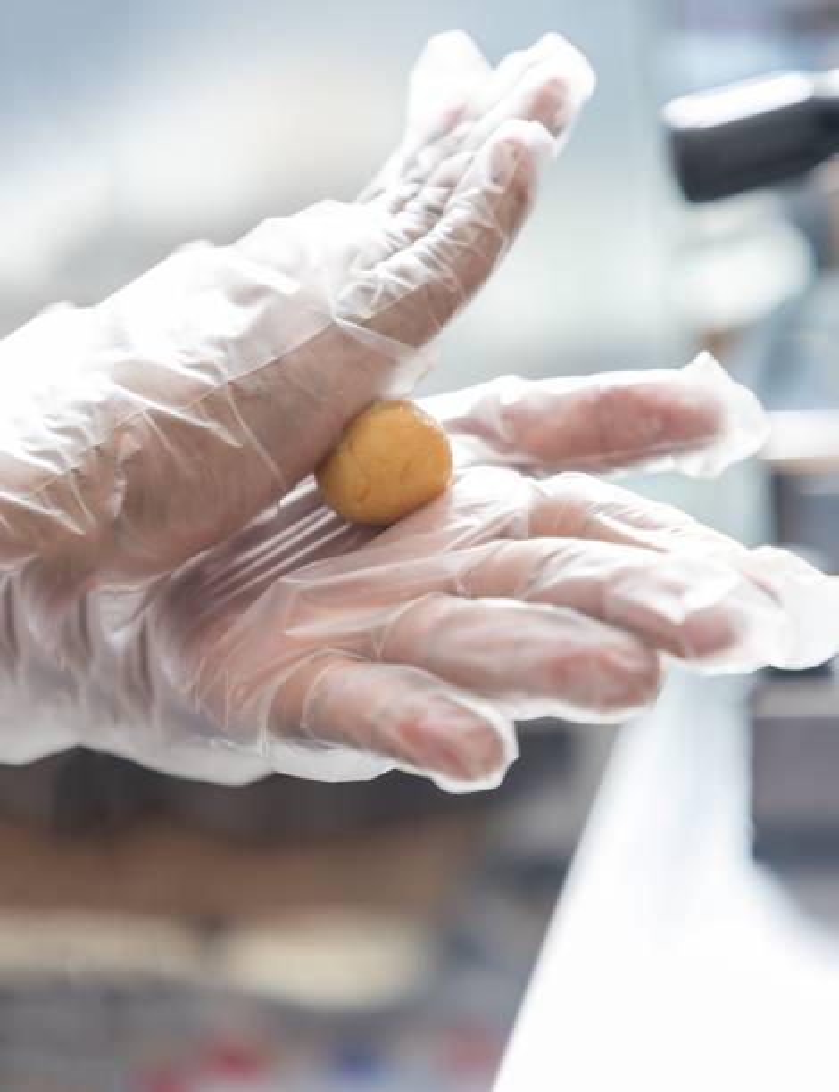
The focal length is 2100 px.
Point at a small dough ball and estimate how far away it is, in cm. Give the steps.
Location: (386, 464)
Opposite edges: (329, 504), (440, 427)
Apparent size = sqrt((440 - 329)^2 + (504 - 427)^2) = 135 px
Physical size: about 2.8 cm
Depth = focal length * physical size / apparent size = 2100 * 2.8 / 135 = 43.6 cm
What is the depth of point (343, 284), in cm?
43.5
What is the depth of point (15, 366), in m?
0.46
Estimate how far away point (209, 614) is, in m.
0.45
